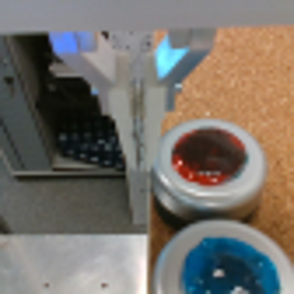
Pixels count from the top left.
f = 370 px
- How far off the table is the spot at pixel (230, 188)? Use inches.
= 1.5
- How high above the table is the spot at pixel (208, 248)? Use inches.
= 1.8
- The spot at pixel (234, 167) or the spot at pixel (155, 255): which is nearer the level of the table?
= spot at pixel (155, 255)
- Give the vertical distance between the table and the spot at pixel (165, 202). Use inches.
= 0.9
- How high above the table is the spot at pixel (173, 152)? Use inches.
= 1.6
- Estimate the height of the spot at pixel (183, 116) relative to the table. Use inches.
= 0.0
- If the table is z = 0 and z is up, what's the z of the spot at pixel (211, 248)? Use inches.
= 1.8
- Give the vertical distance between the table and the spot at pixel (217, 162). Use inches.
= 1.6
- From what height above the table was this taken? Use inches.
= 8.0
